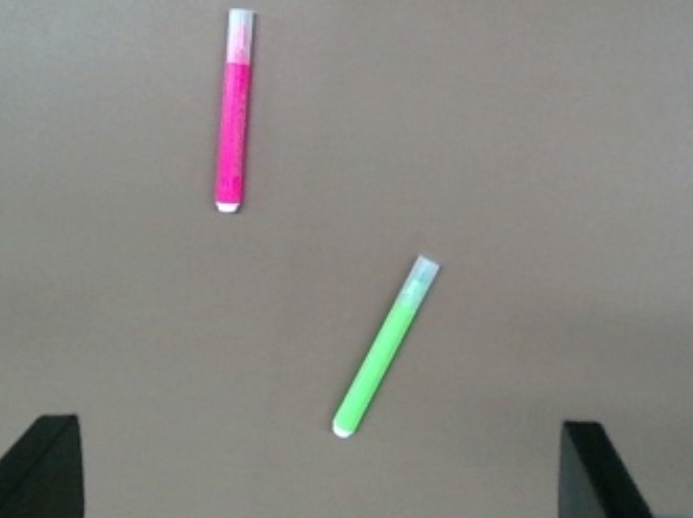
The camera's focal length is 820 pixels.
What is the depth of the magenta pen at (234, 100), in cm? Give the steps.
Physical span ≈ 13.2 cm
Edge pixels: (227, 210), (241, 9)
Apparent span = √((241 - 227)² + (210 - 9)²) = 201 px
Depth = focal length · physical span / apparent span = 820 · 13.2 / 201 = 53.9 cm
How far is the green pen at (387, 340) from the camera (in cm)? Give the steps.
Physical span ≈ 13.4 cm
Edge pixels: (338, 436), (429, 261)
Apparent span = √((429 - 338)² + (436 - 261)²) = 197 px
Depth = focal length · physical span / apparent span = 820 · 13.4 / 197 = 55.8 cm
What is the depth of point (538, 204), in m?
0.540
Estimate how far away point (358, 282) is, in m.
0.544
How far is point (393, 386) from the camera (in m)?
0.547
